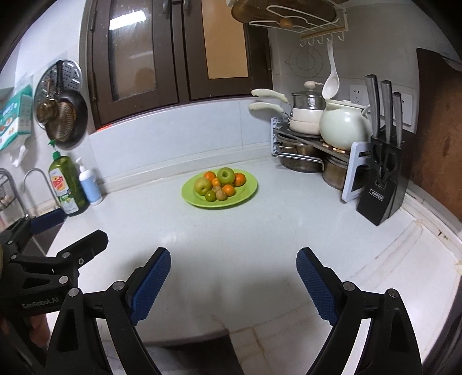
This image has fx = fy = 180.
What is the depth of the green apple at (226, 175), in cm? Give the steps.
True size ≈ 4.9 cm
Edges: (217, 177), (234, 175)
Size in the image = sqrt((234 - 217)^2 + (177 - 175)^2) = 17 px
Distance = focal length * true size / size in the image = 180 * 4.9 / 17 = 51.9 cm
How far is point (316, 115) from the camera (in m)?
0.48
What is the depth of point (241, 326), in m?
0.20
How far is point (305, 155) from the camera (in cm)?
54.5
